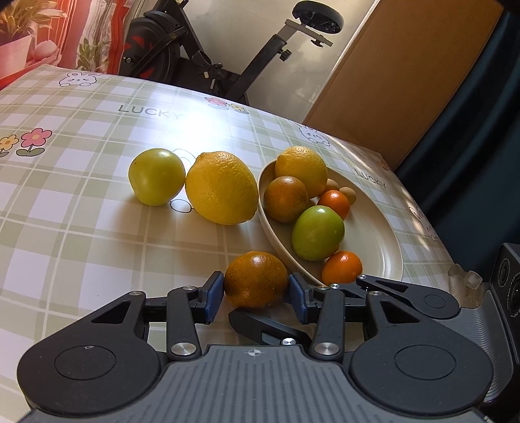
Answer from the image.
the yellow-green fruit near <221, 185> how wide
(in cm) Roughly is fine.
6 cm
Farther one, the plate or the orange near <342, 267>?
the plate
